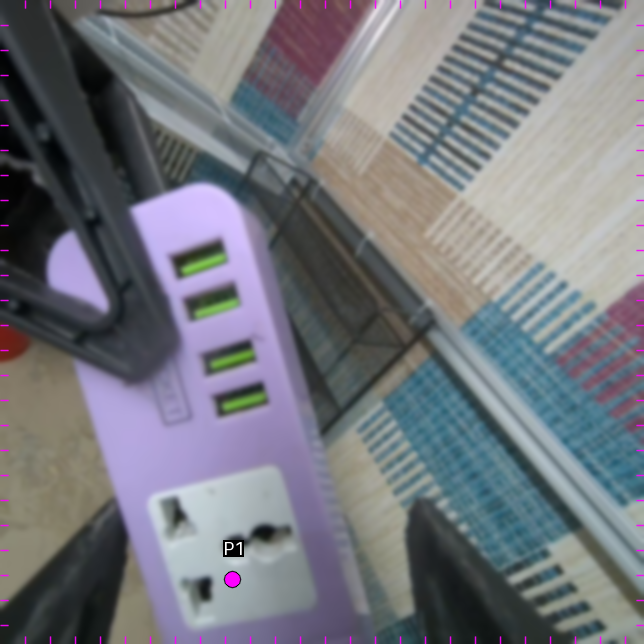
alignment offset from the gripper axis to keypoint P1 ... 0.9 centimetres to the left, then 0.0 centimetres down.
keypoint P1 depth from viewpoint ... 8.4 centimetres.
